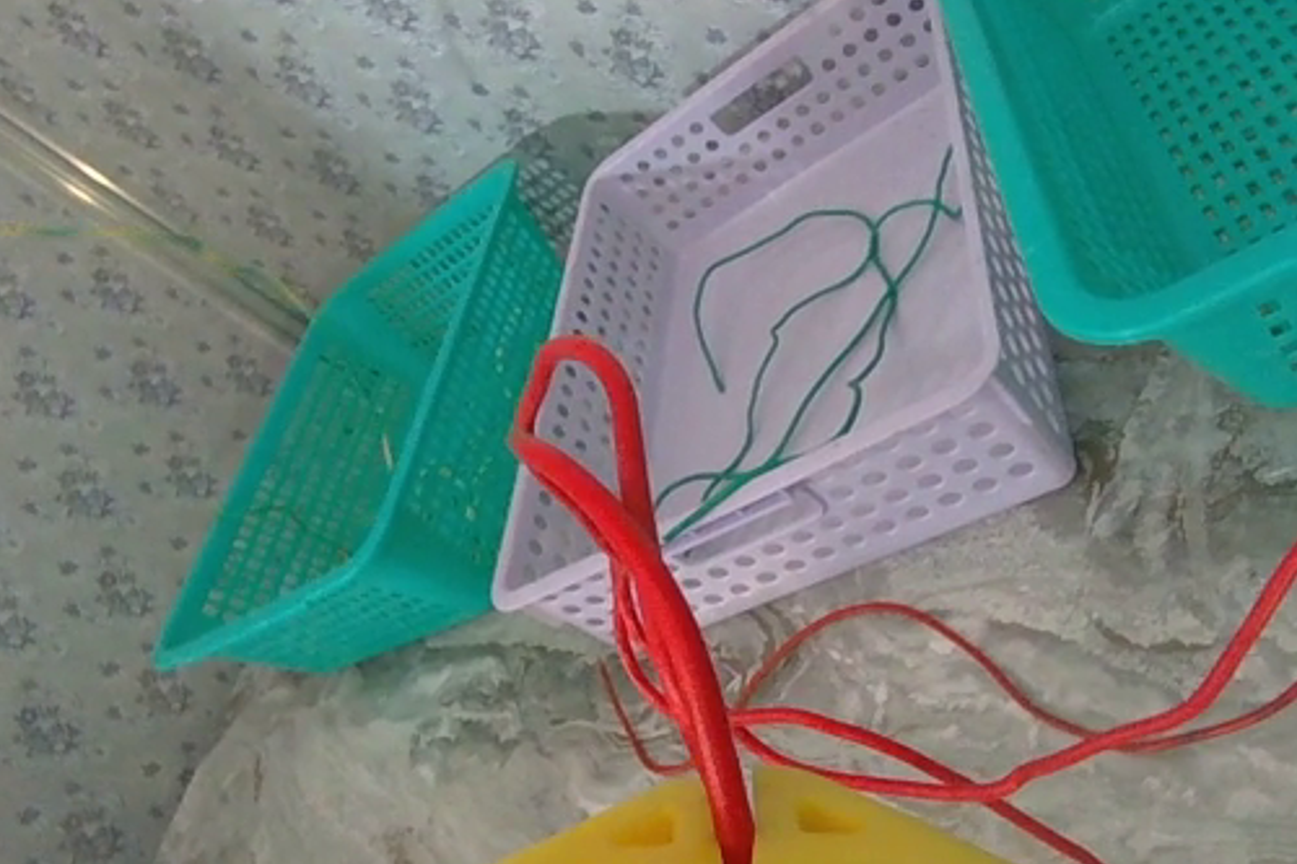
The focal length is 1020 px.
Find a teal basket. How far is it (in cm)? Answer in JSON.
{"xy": [333, 509], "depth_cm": 77.2}
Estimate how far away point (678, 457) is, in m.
0.561
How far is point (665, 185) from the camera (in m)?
0.658
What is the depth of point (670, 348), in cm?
62.9
